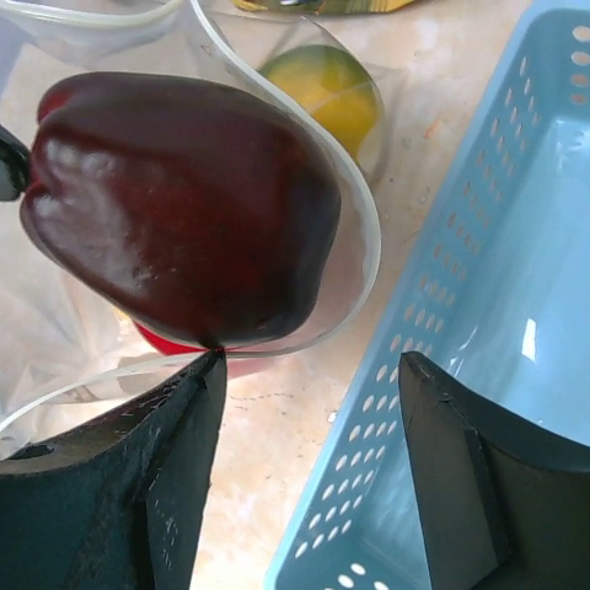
**Someone wants to drag the yellow fruit at 321,76 to the maroon fruit at 180,193. Do they drag it right or left in the picture?**
left

**For the blue basket at 559,285 to end up at the yellow fruit at 321,76, does it shift right or left?**
left

**Is the maroon fruit at 180,193 narrow enough relative to a 0.2 meters gripper opening?**
Yes

**With respect to the camera, is the blue basket at 559,285 moved farther or closer when it's brought to the maroon fruit at 180,193?**
closer

**The yellow fruit at 321,76 remains still. In the picture, must the blue basket at 559,285 travel down or up to get to it?**
up

